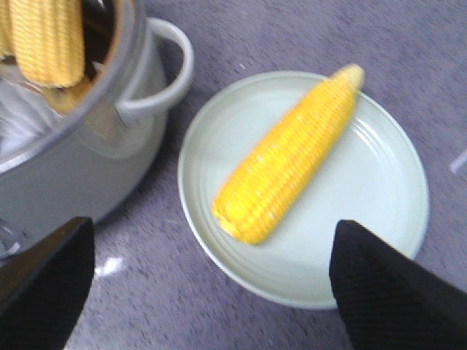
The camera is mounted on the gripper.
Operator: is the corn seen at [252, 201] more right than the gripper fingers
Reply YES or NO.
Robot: YES.
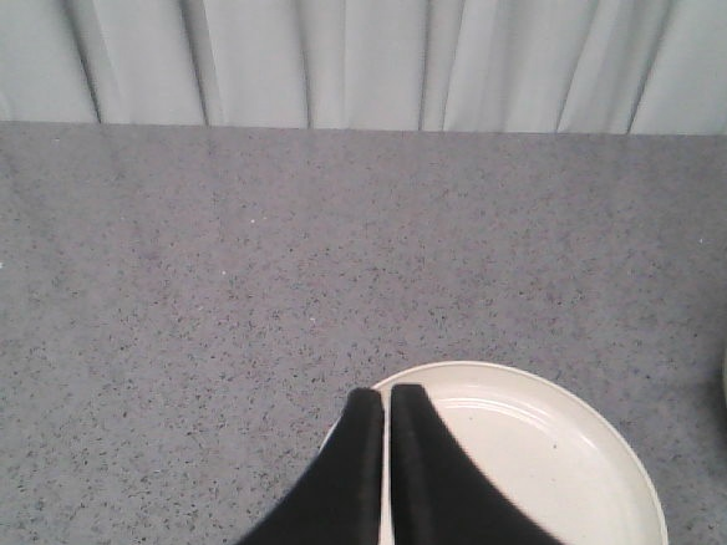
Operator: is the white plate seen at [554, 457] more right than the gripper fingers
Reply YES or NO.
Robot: YES.
